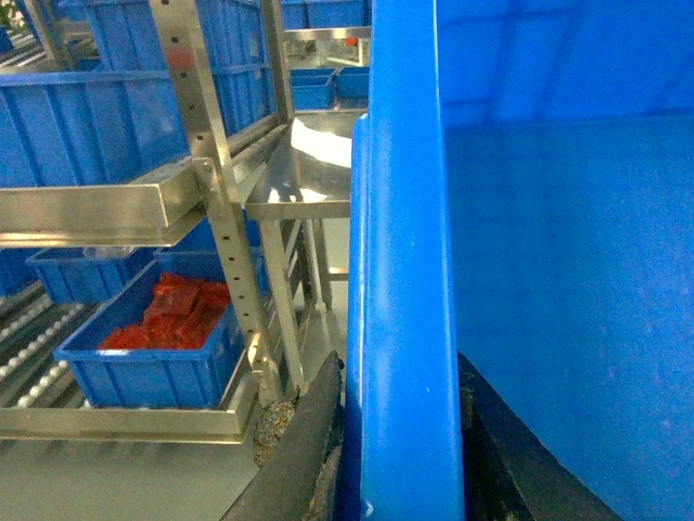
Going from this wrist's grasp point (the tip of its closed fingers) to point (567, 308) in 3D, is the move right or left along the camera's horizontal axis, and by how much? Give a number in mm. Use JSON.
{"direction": "right", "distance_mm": 104}

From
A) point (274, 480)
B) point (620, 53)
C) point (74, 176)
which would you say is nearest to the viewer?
point (274, 480)

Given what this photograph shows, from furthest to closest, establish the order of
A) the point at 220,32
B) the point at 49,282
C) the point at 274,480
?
the point at 49,282 > the point at 220,32 > the point at 274,480

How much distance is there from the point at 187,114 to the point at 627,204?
0.695 metres

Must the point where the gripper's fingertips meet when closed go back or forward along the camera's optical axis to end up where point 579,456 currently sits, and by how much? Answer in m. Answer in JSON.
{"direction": "forward", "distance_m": 0.104}

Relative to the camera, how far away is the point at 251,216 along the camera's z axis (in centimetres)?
91.8

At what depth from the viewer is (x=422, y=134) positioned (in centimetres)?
8.8

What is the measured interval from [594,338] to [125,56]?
4.183 ft

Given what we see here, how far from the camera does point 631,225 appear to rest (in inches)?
9.84

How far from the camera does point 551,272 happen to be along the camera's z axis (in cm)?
24.4

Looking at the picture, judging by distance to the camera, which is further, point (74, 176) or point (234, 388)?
point (234, 388)

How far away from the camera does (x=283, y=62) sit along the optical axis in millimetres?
1304

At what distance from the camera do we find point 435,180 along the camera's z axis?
85 mm

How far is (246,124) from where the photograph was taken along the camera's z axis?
46.37 inches

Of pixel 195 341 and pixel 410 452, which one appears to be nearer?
pixel 410 452

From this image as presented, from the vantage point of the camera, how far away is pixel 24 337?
1.332m

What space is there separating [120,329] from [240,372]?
0.363 m

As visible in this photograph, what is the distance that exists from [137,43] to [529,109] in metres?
1.145

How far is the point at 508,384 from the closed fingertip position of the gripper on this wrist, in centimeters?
14.2

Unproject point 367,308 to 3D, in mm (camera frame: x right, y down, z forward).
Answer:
(1, 6, 74)

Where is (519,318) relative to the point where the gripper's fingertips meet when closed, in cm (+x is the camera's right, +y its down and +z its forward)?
(7.7, 0.3, 13.5)

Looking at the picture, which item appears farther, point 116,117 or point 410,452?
point 116,117

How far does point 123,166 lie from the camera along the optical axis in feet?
2.377

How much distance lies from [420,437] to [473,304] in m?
0.178

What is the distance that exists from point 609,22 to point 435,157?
0.621ft

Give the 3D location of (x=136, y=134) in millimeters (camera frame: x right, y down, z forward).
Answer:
(-379, -233, 746)

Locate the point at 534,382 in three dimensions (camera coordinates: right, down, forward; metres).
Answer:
(0.088, 0.056, 0.221)
